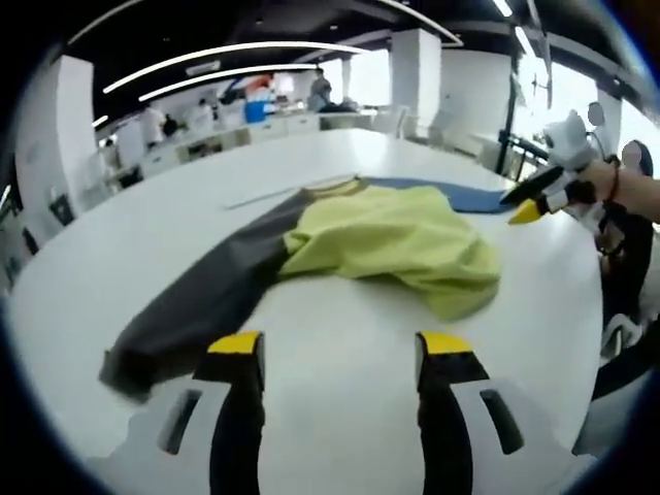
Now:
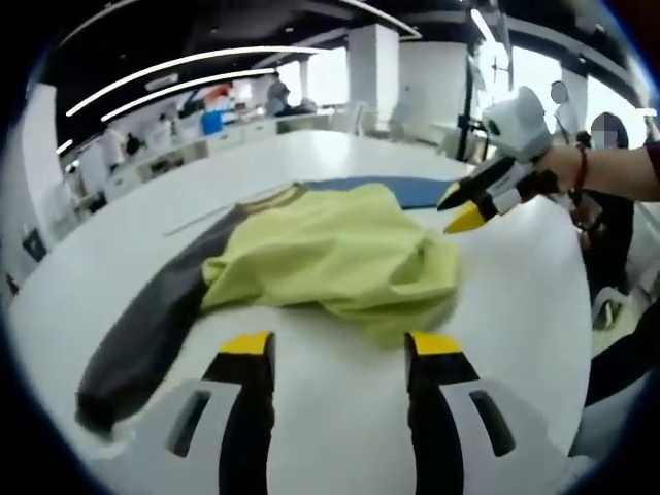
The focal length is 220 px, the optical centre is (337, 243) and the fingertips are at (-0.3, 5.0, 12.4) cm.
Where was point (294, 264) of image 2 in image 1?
[377, 241]
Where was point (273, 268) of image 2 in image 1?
[356, 244]
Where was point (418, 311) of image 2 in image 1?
[473, 290]
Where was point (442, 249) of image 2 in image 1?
[490, 247]
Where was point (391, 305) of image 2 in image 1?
[457, 280]
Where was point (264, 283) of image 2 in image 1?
[346, 255]
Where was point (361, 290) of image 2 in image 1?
[438, 264]
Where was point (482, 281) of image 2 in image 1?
[517, 281]
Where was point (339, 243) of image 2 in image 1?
[419, 228]
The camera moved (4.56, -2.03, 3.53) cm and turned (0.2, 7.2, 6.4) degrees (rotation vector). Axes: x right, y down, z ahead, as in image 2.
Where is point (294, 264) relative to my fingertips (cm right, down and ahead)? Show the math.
Same point in image 1: (377, 241)
Lens distortion: small
With the camera's turn undone = (377, 241) rotated by (-0.2, -7.2, -6.4) degrees = (349, 239)
Parallax in x = 349 - 294 = 55 px
Pixels from centre = 349 - 337 = 12 px
Depth = (focal length * move right - pixels from centre * move ahead) / parallax = (220 * 4.56 - 12 * 3.53) / 55 = (1003.2 - 42.36) / 55 = 960.84 / 55 = 17.5 cm
Right of the camera = (x - centre x) * depth / focal length = (294 - 337) * 17.5 / 220 = -3.4 cm
Down from the camera = (y - centre y) * depth / focal length = (264 - 243) * 17.5 / 220 = 1.7 cm
Offset = (right, down, depth) - fingertips = (-3.4, 1.7, 17.5) - (-0.3, 5.0, 12.4) = (-3.1, -3.3, 5.1) cm
Is that point where the fingertips would close? no
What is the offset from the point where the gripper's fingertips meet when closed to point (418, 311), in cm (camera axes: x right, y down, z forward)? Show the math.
Same point in image 1: (473, 290)
Lens distortion: large, but it has little effect on this depth
With the camera's turn undone = (473, 290) rotated by (-0.2, -7.2, -6.4) degrees = (441, 275)
Parallax in y = 275 - 311 = -36 px
Pixels from centre = 275 - 243 = 32 px
Depth = (focal length * move down - pixels from centre * move ahead) / parallax = (220 * (-2.03) - 32 * 3.53) / (-36) = (-446.6 - 112.96) / (-36) = -559.56 / (-36) = 15.5 cm
Right of the camera ≈ 6.2 cm
Down from the camera ≈ 5.3 cm
Offset = (right, down, depth) - fingertips = (6.2, 5.3, 15.5) - (-0.3, 5.0, 12.4) = (6.5, 0.3, 3.1) cm
Is that point where the fingertips would close? no
